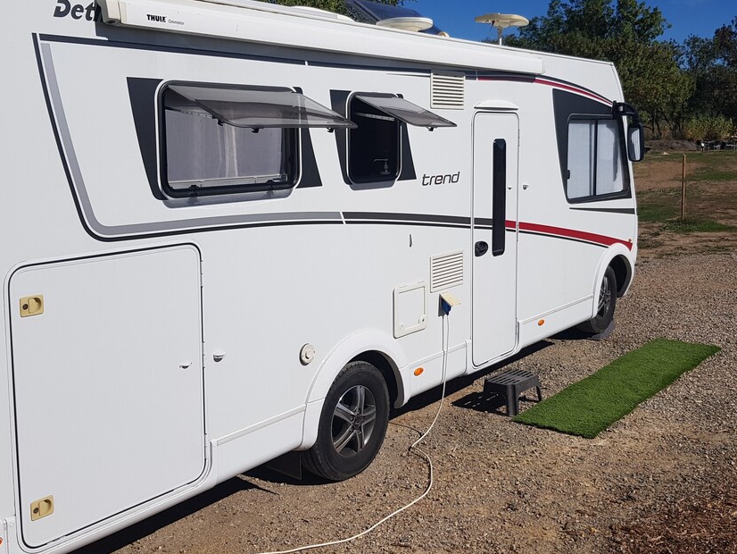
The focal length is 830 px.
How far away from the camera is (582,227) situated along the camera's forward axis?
7.57m

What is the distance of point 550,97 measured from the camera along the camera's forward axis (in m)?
7.01

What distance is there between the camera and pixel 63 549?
11.9 ft

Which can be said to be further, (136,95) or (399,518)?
(399,518)

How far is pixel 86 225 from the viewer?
11.8 feet

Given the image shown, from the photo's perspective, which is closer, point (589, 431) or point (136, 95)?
point (136, 95)

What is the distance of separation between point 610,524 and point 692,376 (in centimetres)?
304

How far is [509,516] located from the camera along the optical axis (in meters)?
4.79

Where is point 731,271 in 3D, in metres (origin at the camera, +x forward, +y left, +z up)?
(11.90, -5.27, 0.09)

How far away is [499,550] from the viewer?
4.41 meters

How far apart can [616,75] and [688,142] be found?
42159 mm

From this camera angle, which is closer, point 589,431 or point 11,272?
point 11,272

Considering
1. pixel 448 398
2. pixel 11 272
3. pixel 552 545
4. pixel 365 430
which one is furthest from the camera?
pixel 448 398

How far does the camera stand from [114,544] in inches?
179

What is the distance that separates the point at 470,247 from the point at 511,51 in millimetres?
1648

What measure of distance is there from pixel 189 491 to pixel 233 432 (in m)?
0.36

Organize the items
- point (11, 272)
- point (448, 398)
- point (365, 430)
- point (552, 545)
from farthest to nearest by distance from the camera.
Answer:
point (448, 398)
point (365, 430)
point (552, 545)
point (11, 272)

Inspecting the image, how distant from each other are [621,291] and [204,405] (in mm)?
5848

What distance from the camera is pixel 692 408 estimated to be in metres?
6.45

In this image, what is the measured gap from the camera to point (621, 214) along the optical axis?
8.33 metres

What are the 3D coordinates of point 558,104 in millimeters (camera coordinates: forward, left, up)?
(7143, -1665, 1515)

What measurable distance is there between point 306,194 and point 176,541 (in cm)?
200

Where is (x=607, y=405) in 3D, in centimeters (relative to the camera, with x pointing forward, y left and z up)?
(652, -188, -100)
